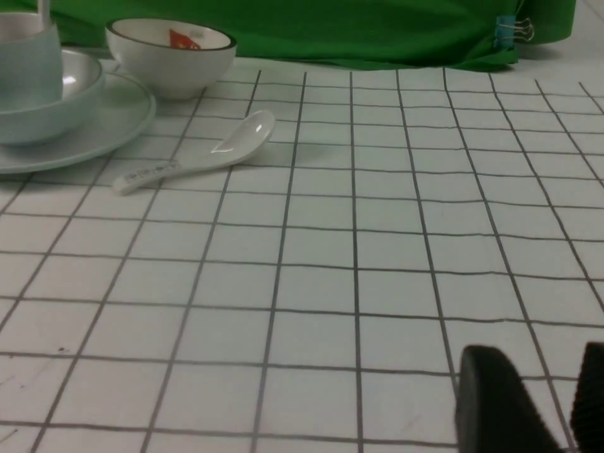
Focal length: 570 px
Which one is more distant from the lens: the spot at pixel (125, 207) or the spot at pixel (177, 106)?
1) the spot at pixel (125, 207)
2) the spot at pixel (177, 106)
2
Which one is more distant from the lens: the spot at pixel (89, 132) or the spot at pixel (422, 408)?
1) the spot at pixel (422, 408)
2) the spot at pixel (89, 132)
2
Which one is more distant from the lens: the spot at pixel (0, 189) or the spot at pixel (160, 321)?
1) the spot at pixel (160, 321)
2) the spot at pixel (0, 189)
2
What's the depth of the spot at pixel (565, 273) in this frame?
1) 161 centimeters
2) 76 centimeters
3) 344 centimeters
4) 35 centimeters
4
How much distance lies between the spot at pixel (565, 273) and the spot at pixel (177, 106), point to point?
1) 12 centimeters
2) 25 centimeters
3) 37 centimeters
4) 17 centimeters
3
